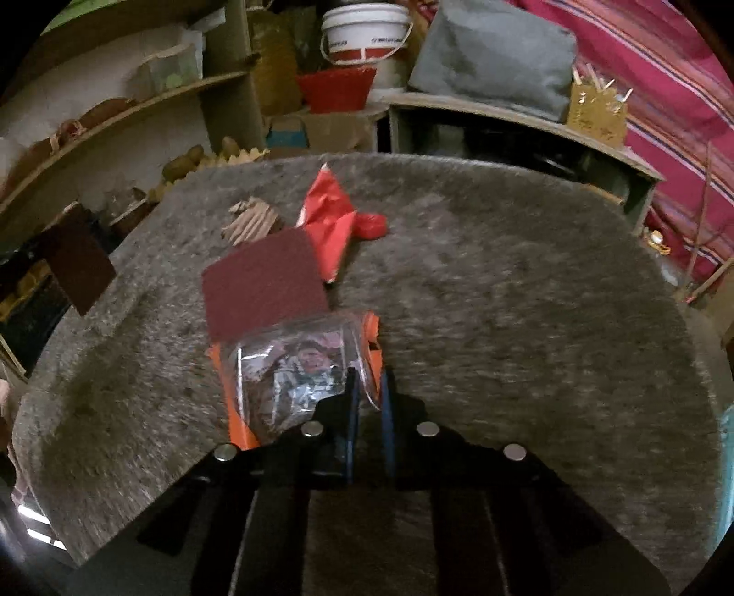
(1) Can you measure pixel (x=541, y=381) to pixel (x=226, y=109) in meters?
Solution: about 0.967 meters
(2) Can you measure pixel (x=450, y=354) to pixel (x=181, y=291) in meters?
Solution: about 0.226 meters
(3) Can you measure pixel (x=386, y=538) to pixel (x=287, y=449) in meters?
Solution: about 0.073 meters
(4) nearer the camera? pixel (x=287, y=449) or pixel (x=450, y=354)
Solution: pixel (x=287, y=449)
